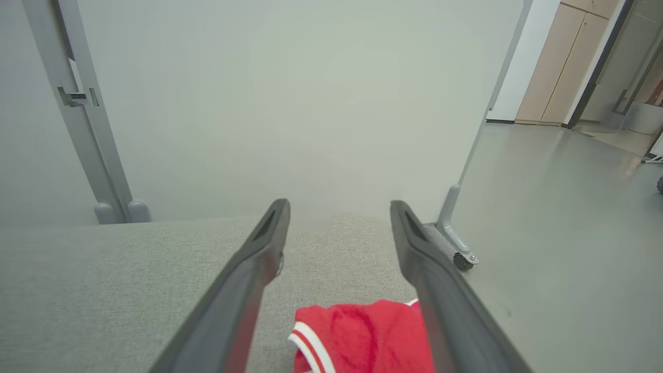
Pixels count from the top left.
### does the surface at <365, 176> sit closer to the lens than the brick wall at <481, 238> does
I'd need a view that shows the brick wall, and this one doesn't.

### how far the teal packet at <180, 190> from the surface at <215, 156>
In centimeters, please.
No teal packet in view, so I can't say.

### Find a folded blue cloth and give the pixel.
I can't see the folded blue cloth here.

### how far is it the surface at <56, 152> to the surface at <315, 155>
In centimeters, please.
I'd say 56.8 centimetres.

### How far from the camera would you say the surface at <463, 101> is in centimeters?
Depth: 72.4 centimetres.

